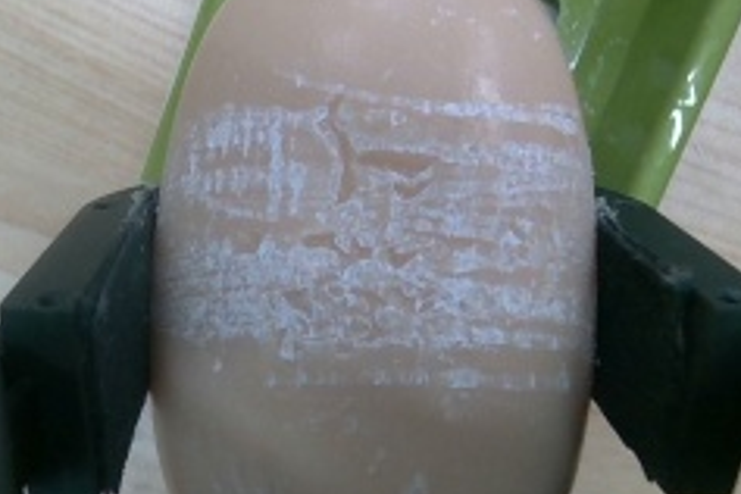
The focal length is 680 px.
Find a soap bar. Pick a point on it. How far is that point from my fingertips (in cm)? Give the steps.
Where the fingertips would meet: at (374, 251), depth ≈ 11.2 cm
Soap bar: at (373, 282), depth ≈ 6.6 cm
Ahead = object depth − fingertip depth = 6.6 − 11.2 = -4.6 cm
Right of the fingertips ≈ -0.4 cm
Down from the fingertips ≈ 0.0 cm
Straight-line distance = √(ahead² + right² + down²) = √((-4.6)² + (-0.4)² + 0.0²) = 4.6 cm
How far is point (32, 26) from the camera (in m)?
0.156
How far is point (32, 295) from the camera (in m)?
0.065
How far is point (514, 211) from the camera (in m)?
0.066
